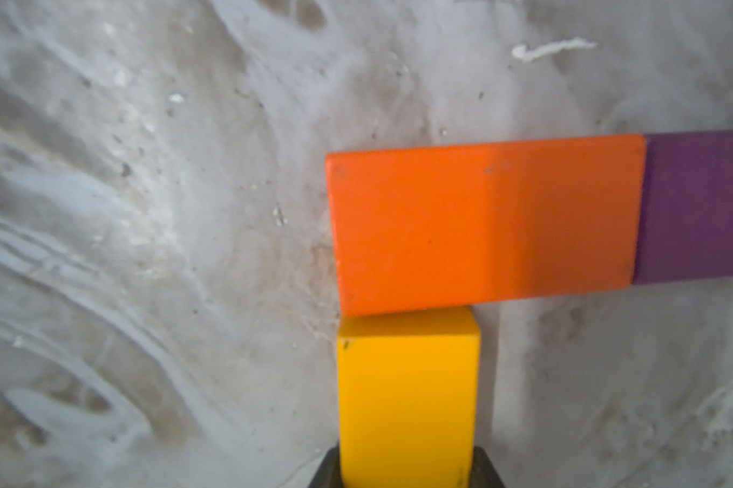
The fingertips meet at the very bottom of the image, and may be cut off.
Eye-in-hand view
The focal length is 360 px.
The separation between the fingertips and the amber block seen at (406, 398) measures 0.030 metres.
